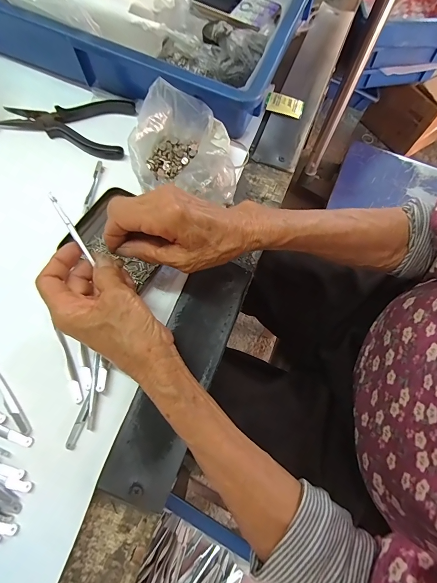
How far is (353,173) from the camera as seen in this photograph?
1117 millimetres

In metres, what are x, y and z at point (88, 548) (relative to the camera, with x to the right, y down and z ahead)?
(-0.094, 0.186, 0.235)

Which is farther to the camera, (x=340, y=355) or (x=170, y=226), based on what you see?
(x=340, y=355)

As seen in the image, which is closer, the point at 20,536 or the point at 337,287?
the point at 20,536

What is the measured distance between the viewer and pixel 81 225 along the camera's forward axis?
336mm

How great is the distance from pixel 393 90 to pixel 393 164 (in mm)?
292

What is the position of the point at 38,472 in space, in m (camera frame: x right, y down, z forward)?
(-0.139, 0.140, 0.251)

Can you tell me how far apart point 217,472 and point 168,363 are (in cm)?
7.9

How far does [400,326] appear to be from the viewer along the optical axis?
0.299 meters

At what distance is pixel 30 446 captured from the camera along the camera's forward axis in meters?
0.257

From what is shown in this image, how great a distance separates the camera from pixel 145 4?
1.220 ft

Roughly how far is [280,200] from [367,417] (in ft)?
0.785

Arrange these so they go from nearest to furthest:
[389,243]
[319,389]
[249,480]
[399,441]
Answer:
[249,480] < [399,441] < [389,243] < [319,389]

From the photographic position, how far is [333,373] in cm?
36.3

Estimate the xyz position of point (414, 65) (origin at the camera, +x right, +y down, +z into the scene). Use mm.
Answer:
(635, -732, 1052)

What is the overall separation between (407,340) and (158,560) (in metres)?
0.356

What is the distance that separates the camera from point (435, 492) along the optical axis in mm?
219

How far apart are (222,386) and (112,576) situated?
175 millimetres

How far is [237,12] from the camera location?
441 mm

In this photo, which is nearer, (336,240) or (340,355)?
(336,240)

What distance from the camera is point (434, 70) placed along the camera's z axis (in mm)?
1092

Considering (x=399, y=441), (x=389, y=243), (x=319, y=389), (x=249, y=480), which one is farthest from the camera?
(x=319, y=389)

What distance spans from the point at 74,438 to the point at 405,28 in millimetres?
1243
